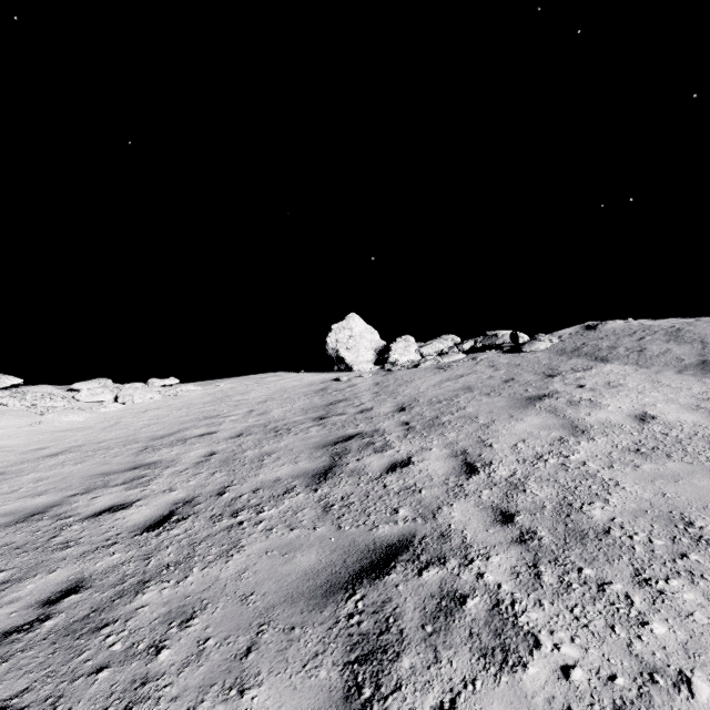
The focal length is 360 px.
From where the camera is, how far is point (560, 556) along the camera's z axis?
283 centimetres

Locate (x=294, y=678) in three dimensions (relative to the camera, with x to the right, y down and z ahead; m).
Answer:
(-0.34, 1.83, 2.01)

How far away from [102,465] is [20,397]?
8.84m

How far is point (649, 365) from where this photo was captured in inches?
354

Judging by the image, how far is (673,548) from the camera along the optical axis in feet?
8.98

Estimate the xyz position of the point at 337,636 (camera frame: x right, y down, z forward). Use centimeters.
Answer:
(-11, 180, 227)

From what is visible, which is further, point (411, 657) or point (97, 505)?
point (97, 505)

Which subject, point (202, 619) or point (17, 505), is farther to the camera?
point (17, 505)

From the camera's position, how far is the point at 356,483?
195 inches

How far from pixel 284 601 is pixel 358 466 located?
9.64 feet

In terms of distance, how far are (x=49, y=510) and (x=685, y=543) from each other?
7.41 metres

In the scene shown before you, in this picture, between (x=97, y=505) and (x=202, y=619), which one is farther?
(x=97, y=505)

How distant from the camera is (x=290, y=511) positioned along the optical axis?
4.35 m

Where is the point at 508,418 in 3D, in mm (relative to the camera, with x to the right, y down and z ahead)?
(2903, 1205, 6707)

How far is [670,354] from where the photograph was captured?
9.36 m

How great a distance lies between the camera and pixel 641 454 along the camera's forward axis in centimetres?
459

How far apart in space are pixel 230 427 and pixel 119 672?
7715 millimetres

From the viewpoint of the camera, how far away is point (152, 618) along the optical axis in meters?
2.70

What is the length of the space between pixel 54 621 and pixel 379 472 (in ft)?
12.0

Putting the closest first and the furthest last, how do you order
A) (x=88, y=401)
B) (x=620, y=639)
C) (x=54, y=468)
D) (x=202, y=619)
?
(x=620, y=639)
(x=202, y=619)
(x=54, y=468)
(x=88, y=401)

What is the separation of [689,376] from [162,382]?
19404 millimetres

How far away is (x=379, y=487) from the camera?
470cm

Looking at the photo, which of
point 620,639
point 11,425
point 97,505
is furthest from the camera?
point 11,425
